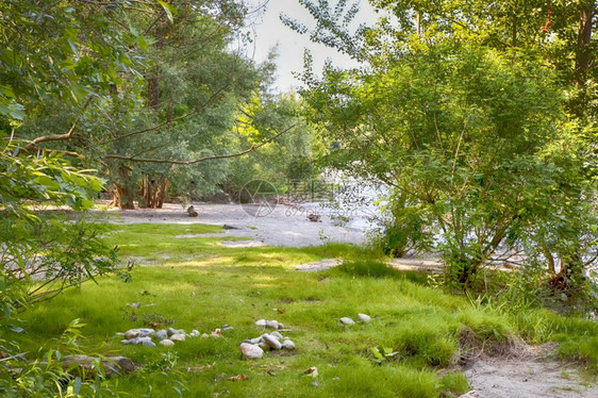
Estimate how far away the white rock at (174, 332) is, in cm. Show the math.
Edges: (167, 335), (184, 331)
Physical size ≈ 20.7 cm
Size in pixels = √((184 - 167)² + (335 - 331)²) = 17 px
Focal length ≈ 460 px
Depth = focal length × physical size / size in pixels = 460 × 20.7 / 17 = 560.1 cm
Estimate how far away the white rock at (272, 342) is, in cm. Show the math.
Edges: (263, 334), (280, 349)
Physical size ≈ 26.2 cm
Size in pixels = √((280 - 263)² + (349 - 334)²) = 23 px
Depth = focal length × physical size / size in pixels = 460 × 26.2 / 23 = 524.0 cm
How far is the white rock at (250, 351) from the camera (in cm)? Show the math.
Edges: (239, 349), (263, 352)
Physical size ≈ 26.6 cm
Size in pixels = √((263 - 239)² + (352 - 349)²) = 24 px
Depth = focal length × physical size / size in pixels = 460 × 26.6 / 24 = 509.8 cm
